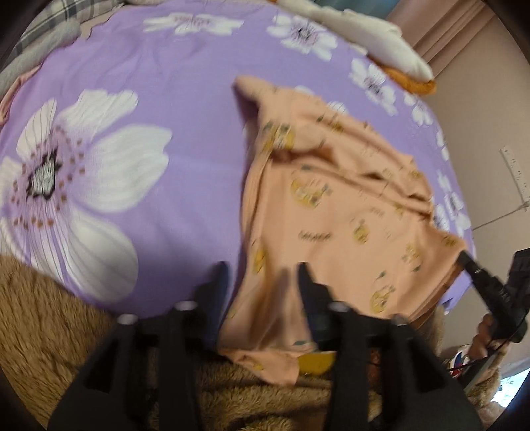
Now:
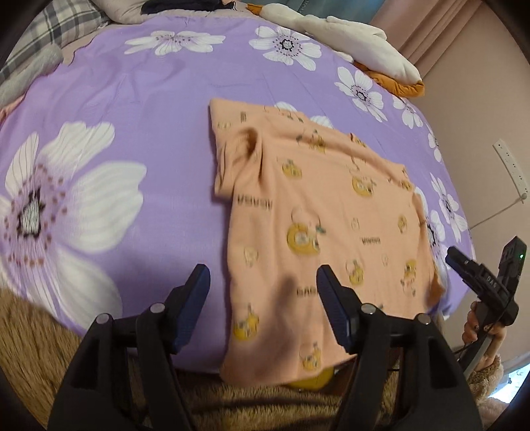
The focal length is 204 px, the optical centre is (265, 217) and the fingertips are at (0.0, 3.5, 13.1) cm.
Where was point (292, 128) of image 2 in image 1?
[313, 109]
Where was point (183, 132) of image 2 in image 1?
[209, 103]
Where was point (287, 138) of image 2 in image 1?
[308, 118]
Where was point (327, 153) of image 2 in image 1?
[343, 137]
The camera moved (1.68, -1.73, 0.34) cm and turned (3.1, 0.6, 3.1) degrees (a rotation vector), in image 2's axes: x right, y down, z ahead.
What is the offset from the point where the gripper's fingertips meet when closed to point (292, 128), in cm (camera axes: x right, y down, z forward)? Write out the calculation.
Match in image 1: (313, 109)
Lens distortion: too large to triangulate
Depth by eye: about 22.7 cm
Right of the camera: about 3.3 cm
Down from the camera: about -10.7 cm
From the fingertips = (right, down, depth) - fingertips = (3.3, -10.7, 22.7) - (0.0, 3.5, 13.1) = (3.3, -14.2, 9.6) cm
Between the fingers? no
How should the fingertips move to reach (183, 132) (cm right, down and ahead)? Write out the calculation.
Match in image 1: (209, 103)
Lens distortion: large, but it mostly cancels out here
Corrected for the turn = (209, 103) rotated by (-3.1, -0.6, -3.1) degrees = (203, 120)
Shift in x = 203 - 183 = 20 px
Pixels from centre = 203 - 265 = -62 px
Depth = (focal length * move right - pixels from centre * move ahead) / shift = (204 * 1.68 - (-62) * 0.34) / 20 = (342.72 - (-21.08)) / 20 = 363.8 / 20 = 18.2 cm
Right of the camera: about -8.3 cm
Down from the camera: about -8.5 cm
From the fingertips = (right, down, depth) - fingertips = (-8.3, -8.5, 18.2) - (0.0, 3.5, 13.1) = (-8.3, -12.0, 5.1) cm
Between the fingers? no
